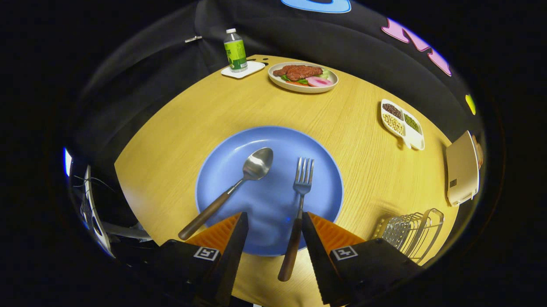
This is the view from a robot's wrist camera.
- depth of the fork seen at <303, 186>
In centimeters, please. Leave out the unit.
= 18.6
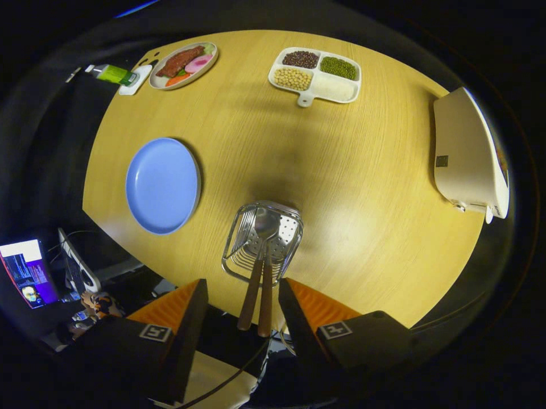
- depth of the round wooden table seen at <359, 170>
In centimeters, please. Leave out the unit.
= 26.0
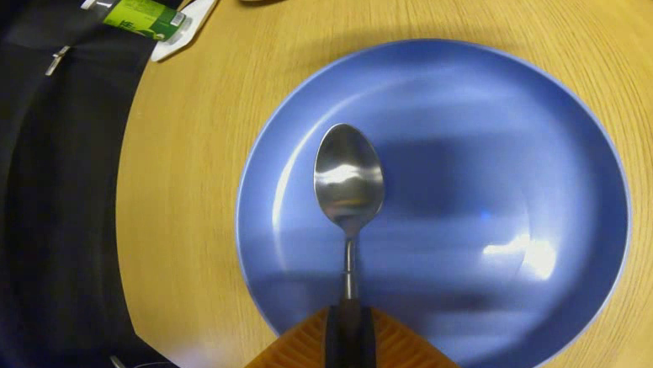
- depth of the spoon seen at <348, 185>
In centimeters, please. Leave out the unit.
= 13.9
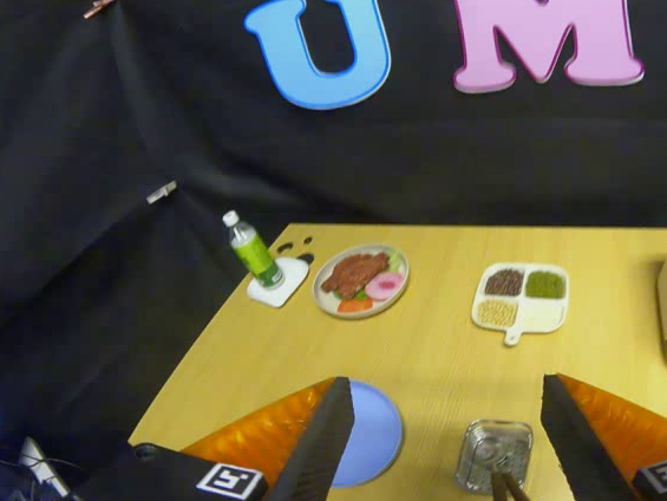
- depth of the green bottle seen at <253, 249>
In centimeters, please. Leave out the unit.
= 80.6
